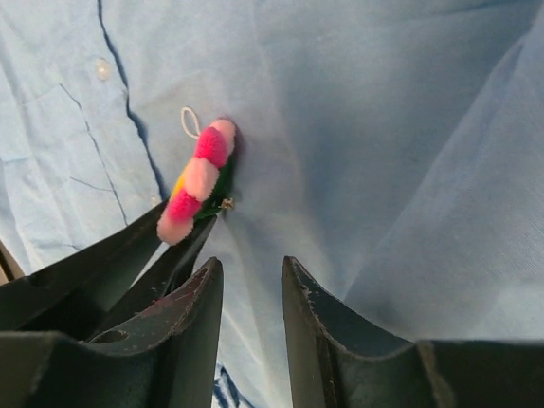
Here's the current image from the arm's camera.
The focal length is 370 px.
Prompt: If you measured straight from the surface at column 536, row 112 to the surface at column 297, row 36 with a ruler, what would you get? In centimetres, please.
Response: approx. 8.5 cm

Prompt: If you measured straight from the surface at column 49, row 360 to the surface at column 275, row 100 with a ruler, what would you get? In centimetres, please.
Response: approx. 14.4 cm

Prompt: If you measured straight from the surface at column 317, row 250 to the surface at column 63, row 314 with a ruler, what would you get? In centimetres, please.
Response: approx. 11.0 cm

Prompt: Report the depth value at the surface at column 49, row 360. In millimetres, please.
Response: approx. 31 mm

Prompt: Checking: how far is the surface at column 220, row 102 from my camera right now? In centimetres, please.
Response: approx. 18.0 cm

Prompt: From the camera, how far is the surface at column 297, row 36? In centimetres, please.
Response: approx. 14.5 cm

